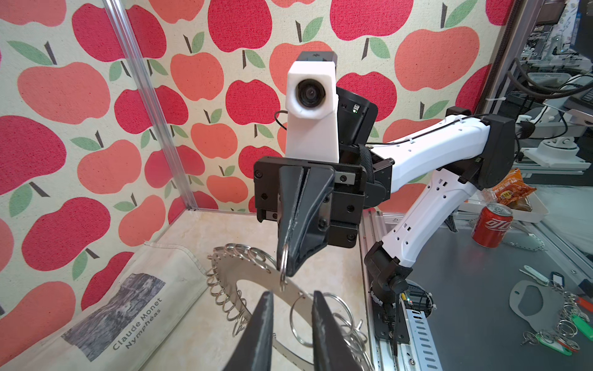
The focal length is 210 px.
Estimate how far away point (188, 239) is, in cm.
74.9
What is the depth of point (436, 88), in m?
0.559
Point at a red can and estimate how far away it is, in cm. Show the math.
Position in the image: (495, 219)
Endpoints: (483, 245), (501, 204)
Size in pixels = sqrt((501 - 483)**2 + (245 - 204)**2) = 45 px
Real size ~ 12.3 cm
Depth = focal length * real size / size in pixels = 210 * 12.3 / 45 = 57.4 cm
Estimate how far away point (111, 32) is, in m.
0.620
